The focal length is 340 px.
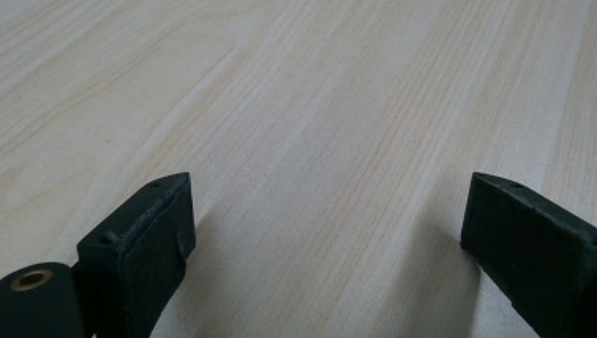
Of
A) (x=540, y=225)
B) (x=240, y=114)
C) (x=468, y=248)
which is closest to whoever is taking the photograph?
(x=540, y=225)

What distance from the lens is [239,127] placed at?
0.123 metres

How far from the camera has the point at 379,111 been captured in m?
0.126

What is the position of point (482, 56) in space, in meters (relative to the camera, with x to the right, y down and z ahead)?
(0.075, -0.046, 0.139)

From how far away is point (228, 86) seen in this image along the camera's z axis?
0.431 ft

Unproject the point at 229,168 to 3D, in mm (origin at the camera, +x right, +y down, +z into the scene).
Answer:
(-23, 0, 115)

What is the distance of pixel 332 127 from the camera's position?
123 millimetres

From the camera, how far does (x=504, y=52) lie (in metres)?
0.140

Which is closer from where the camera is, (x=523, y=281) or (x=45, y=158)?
(x=523, y=281)

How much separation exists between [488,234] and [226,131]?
8.6cm

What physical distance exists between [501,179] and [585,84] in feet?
0.286

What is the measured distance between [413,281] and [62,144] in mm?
124

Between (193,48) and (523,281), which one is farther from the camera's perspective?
(193,48)

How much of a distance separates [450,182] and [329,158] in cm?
4.1

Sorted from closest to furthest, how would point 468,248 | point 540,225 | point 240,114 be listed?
point 540,225 → point 468,248 → point 240,114

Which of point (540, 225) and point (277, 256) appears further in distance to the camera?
point (277, 256)

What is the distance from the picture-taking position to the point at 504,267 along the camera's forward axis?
0.253 ft

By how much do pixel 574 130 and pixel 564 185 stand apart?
2.5 centimetres

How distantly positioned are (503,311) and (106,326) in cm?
9.8

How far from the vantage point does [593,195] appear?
11.0 centimetres

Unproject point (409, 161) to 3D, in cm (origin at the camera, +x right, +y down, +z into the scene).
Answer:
(3.8, -0.2, 11.6)

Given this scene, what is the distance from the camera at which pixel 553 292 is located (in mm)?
65

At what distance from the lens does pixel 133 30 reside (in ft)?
0.480
